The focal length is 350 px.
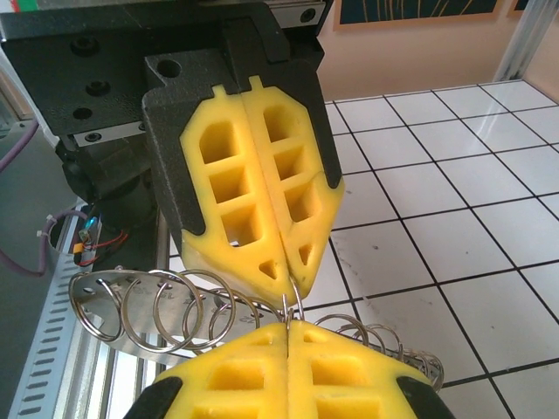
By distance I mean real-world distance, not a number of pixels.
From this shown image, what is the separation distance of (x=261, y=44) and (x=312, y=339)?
84 mm

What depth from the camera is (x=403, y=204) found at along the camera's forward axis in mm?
471

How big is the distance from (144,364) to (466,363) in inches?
12.22

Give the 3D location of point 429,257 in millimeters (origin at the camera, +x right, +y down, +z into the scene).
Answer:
(179, 54, 411)

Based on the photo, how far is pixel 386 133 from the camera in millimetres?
584

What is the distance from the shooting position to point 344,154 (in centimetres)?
54.6

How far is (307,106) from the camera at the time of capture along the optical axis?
0.349 ft

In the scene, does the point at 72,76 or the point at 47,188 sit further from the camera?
the point at 47,188

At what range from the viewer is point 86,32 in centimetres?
8.5

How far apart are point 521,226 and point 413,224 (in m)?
0.14

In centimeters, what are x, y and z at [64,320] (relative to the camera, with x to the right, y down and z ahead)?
(-23.0, 11.5, 36.6)

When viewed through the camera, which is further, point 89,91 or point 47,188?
point 47,188

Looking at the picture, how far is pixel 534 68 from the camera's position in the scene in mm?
712

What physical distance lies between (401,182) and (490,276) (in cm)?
17.2

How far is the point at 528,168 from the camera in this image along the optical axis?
514 millimetres

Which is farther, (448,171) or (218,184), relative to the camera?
(448,171)

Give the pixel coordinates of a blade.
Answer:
[109, 330]

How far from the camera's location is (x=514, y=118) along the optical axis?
606mm
